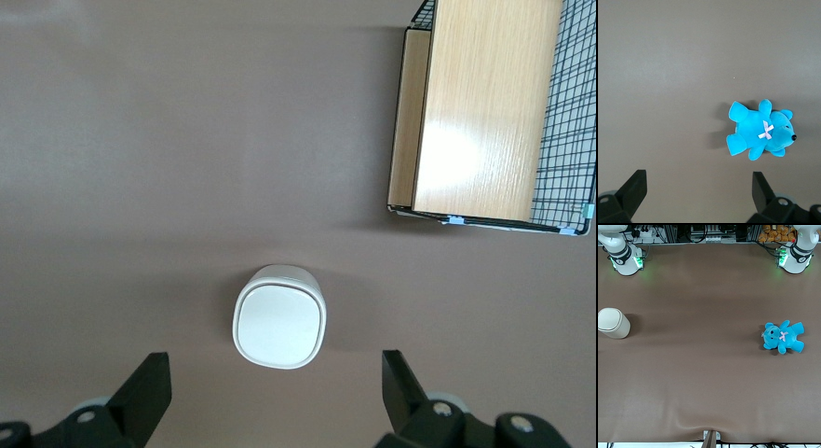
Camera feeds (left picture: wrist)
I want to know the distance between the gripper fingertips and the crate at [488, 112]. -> About 45 centimeters
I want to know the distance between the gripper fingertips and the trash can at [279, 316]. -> About 37 centimeters
